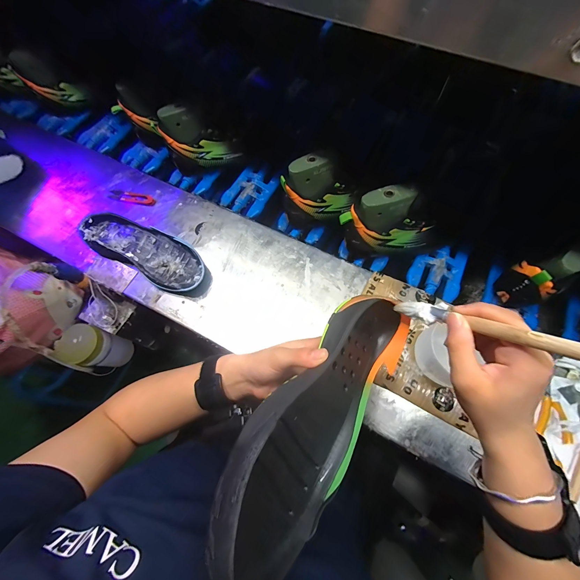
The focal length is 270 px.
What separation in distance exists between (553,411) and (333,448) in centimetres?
37.4

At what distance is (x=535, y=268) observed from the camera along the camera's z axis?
1.341 ft

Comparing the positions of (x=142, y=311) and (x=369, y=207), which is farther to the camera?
(x=142, y=311)

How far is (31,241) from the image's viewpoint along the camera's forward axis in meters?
0.513

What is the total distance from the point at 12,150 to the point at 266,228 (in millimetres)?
508

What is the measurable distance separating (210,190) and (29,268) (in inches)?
14.78

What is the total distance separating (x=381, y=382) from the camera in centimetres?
41.0

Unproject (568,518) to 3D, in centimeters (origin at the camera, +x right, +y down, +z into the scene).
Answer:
(21.2, 17.4, 20.4)

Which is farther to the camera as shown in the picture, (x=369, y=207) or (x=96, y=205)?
(x=96, y=205)

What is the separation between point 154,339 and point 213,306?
0.250 metres

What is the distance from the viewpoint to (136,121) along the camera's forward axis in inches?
23.29

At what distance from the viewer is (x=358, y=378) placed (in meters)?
0.280

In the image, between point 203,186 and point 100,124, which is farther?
point 100,124

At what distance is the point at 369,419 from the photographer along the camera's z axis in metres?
0.400

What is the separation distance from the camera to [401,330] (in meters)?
0.305

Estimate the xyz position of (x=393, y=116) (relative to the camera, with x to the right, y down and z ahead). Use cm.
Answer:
(29.5, -49.4, 76.6)

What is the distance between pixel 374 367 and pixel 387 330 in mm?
45

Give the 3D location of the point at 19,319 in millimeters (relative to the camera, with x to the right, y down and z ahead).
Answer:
(-592, 65, 587)

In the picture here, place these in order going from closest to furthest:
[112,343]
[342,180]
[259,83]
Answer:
[112,343], [259,83], [342,180]

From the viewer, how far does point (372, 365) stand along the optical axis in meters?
0.300

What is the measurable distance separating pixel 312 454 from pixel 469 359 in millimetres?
148

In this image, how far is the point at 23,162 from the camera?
0.542 meters

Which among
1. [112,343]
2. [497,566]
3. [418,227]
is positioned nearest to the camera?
[497,566]
